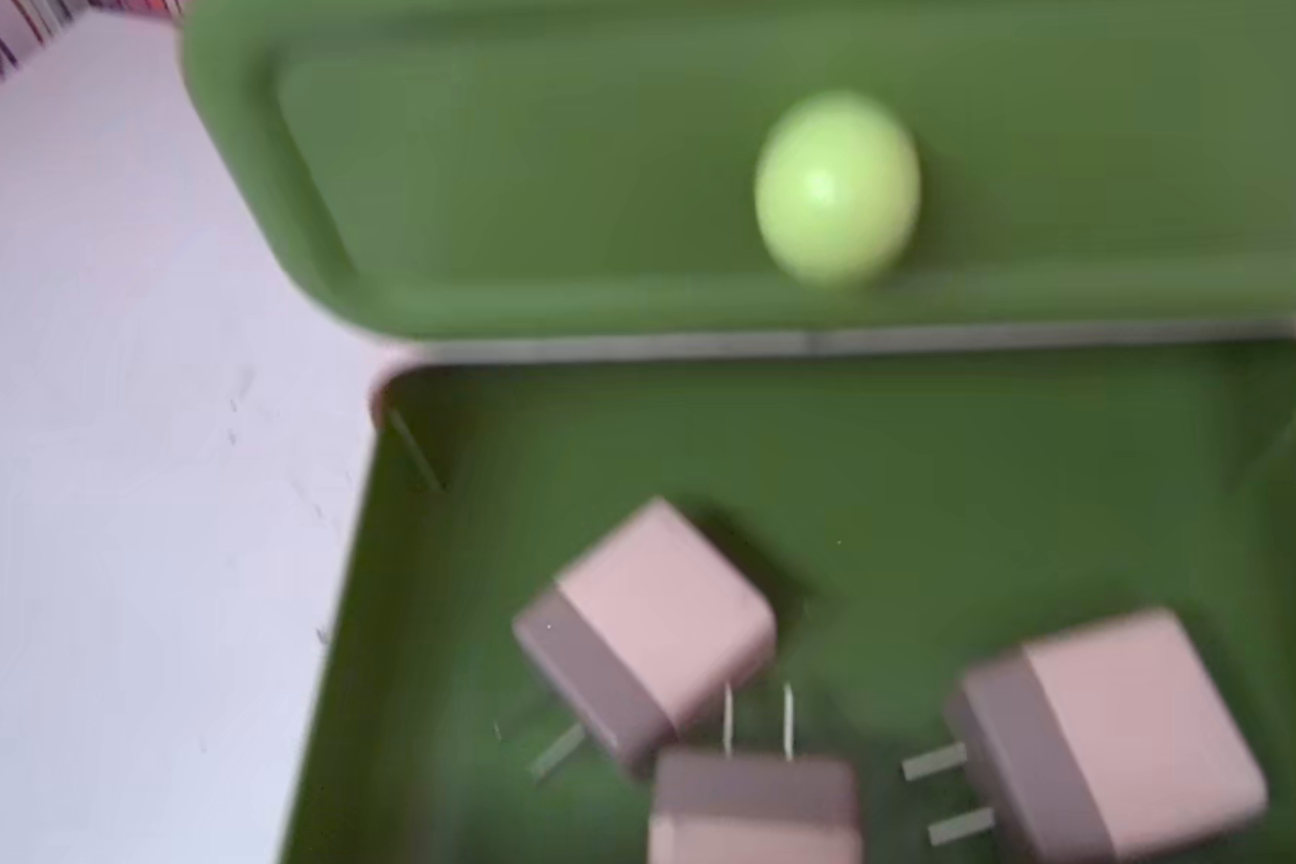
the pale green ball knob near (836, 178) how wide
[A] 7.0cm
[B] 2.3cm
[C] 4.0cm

[B] 2.3cm

